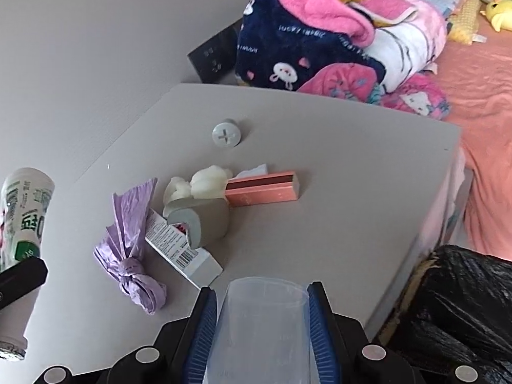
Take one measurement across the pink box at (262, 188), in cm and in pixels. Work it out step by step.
Actual size ≈ 6.8 cm
Opposite edges: (224, 193), (299, 185)
Apparent size = √((299 - 224)² + (193 - 185)²) = 75 px
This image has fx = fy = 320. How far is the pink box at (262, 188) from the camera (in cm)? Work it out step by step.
Distance = focal length · actual size / apparent size = 320 · 6.8 / 75 = 29.0 cm
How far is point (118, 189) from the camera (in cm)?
40.3
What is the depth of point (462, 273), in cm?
27.6
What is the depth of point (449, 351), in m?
0.350
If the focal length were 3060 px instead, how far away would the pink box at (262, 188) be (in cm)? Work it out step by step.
Distance = focal length · actual size / apparent size = 3060 · 6.8 / 75 = 277.4 cm
